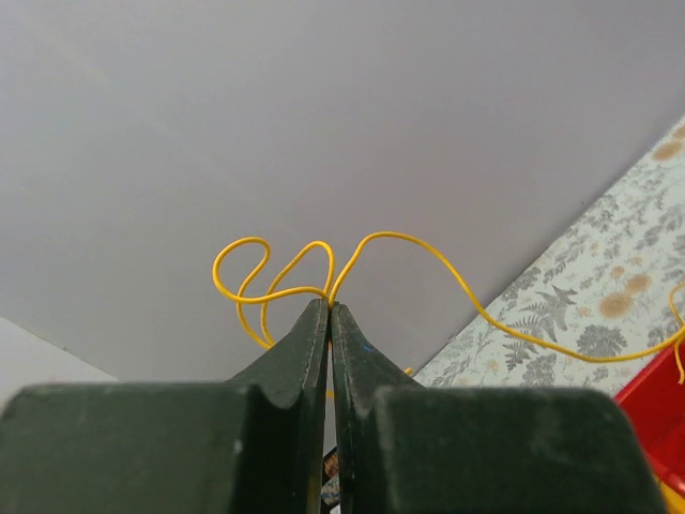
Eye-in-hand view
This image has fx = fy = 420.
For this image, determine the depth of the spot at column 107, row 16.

50.8 cm

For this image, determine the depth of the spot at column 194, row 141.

57.6 cm

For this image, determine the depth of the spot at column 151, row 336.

67.2 cm

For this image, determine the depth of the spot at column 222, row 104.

56.4 cm

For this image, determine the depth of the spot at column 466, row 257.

71.1 cm

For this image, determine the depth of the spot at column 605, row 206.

68.3 cm

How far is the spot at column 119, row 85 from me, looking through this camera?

53.7 cm

